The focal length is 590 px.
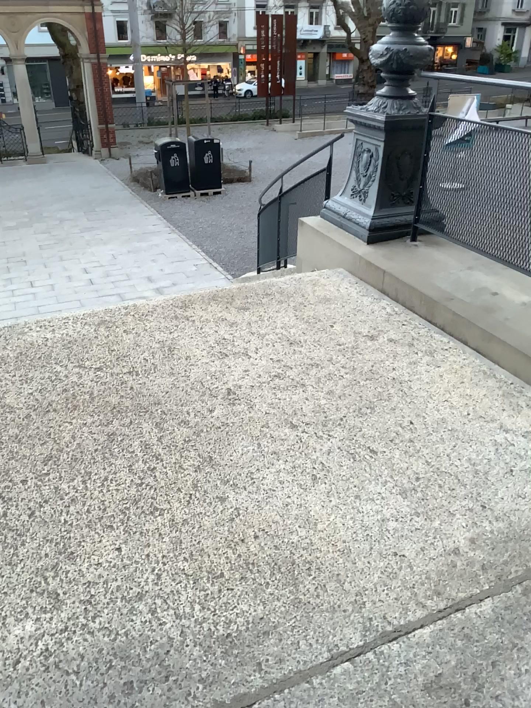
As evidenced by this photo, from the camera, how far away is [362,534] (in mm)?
1854

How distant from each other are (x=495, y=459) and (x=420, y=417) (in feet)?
1.16

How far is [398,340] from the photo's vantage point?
9.93ft

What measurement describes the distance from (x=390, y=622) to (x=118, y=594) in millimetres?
753

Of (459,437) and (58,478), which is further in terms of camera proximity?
(459,437)

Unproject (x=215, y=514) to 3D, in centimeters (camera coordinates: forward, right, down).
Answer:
(193, -16, 55)

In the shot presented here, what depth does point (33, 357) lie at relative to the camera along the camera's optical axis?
288 cm

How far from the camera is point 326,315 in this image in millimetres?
3299

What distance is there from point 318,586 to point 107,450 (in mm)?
975

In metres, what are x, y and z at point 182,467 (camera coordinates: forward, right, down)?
(2.14, -0.30, 0.44)

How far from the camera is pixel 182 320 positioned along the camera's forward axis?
3240 mm

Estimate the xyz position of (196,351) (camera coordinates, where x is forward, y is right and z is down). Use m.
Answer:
(2.93, -0.34, 0.02)

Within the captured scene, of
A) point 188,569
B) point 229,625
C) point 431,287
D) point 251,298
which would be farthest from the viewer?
point 251,298

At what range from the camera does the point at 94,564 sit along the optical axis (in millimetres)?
1752

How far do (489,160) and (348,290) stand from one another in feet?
3.46

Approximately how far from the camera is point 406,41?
358cm

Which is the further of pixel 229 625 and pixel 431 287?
pixel 431 287

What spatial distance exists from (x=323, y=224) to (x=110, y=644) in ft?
10.6

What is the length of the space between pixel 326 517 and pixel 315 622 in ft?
1.30

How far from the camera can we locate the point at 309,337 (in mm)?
3062

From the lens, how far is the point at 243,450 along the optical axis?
87.8 inches

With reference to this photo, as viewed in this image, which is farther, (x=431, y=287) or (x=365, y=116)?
(x=365, y=116)

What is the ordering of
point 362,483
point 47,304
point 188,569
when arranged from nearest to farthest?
point 188,569 → point 362,483 → point 47,304
